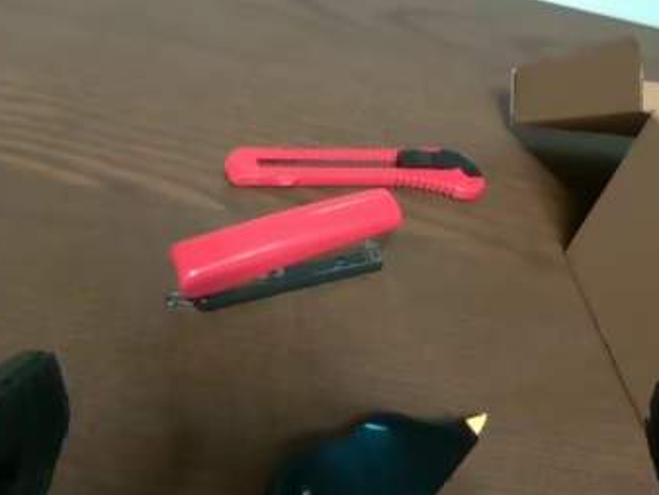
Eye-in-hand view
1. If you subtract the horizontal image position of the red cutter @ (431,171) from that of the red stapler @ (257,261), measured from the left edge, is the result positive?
no
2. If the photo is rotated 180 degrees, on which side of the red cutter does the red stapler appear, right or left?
right
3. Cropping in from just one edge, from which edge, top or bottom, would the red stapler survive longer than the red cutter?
top
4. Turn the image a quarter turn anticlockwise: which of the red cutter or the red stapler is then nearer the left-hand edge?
the red cutter
